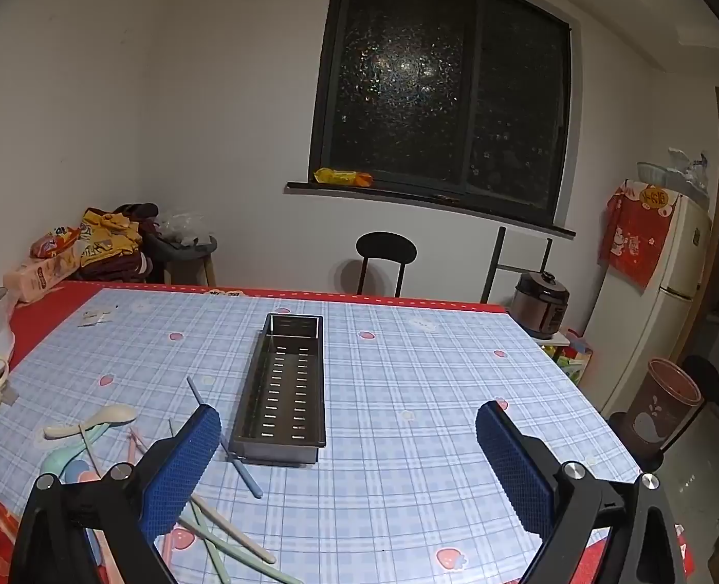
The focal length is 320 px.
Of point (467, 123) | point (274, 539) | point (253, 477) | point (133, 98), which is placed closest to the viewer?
point (274, 539)

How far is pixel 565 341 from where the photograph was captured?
1.34 meters

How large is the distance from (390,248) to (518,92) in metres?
1.20

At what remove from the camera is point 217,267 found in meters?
1.39

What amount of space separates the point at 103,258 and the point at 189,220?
418 millimetres

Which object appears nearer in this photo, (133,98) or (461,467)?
(461,467)

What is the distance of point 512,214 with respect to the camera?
4.963ft

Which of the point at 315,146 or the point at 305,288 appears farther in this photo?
the point at 305,288

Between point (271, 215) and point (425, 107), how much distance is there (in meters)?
0.92

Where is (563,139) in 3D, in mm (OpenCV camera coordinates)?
(1207, -919, 1426)

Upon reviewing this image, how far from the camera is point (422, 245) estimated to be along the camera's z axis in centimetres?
148.3

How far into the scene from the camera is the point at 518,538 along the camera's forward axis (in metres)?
0.23

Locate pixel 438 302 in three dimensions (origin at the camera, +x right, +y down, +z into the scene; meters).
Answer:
(0.195, 0.025, 0.770)

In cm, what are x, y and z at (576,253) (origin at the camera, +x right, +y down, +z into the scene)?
(131.7, -25.4, 158.6)

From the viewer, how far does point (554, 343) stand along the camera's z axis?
1.33 m

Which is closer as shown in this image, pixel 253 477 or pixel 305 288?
pixel 253 477

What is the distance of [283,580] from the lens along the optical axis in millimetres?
178

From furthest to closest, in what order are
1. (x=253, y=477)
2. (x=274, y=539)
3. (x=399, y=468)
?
(x=399, y=468) > (x=253, y=477) > (x=274, y=539)

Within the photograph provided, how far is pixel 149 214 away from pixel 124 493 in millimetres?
1406

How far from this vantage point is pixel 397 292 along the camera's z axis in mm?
1322

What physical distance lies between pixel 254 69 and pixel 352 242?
93.8cm

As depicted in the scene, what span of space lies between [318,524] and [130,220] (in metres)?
1.23

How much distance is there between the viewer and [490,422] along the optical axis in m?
0.09
